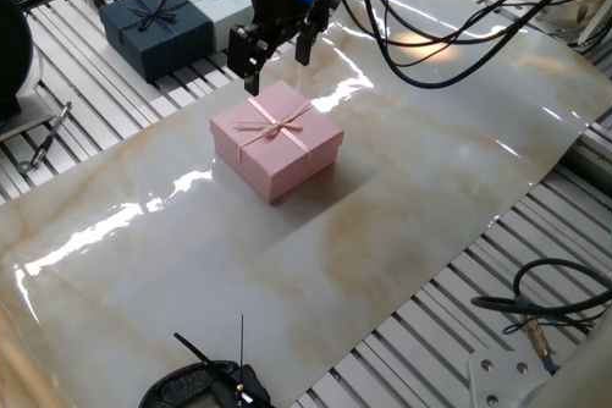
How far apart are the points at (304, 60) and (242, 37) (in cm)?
14.3
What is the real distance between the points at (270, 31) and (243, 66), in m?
0.052
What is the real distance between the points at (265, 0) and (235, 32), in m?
0.050
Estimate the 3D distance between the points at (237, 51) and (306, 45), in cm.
12.2
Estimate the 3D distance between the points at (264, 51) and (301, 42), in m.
0.091
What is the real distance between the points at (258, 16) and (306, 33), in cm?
8.1
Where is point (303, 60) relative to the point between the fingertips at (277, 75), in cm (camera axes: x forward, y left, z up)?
1.2, -3.5, 2.2
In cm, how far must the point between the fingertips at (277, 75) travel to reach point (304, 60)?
4.3
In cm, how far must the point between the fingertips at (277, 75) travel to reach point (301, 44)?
5.0
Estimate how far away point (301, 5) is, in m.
0.630
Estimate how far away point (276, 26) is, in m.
0.664
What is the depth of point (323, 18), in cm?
71.8
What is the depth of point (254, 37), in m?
0.687
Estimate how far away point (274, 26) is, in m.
0.661
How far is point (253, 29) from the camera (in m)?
0.651
